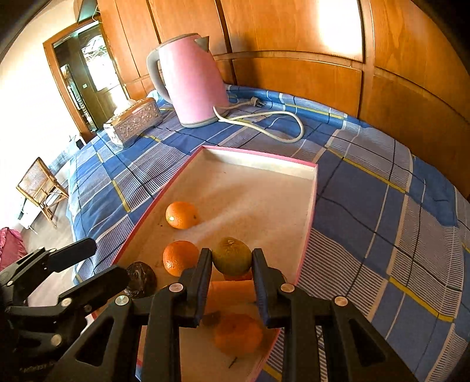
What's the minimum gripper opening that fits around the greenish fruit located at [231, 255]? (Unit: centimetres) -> 2.6 cm
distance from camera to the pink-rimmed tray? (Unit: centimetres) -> 23.5 cm
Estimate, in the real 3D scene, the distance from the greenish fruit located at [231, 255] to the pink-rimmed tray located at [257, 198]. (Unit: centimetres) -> 13.5 cm
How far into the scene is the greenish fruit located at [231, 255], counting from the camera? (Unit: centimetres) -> 11.1 cm
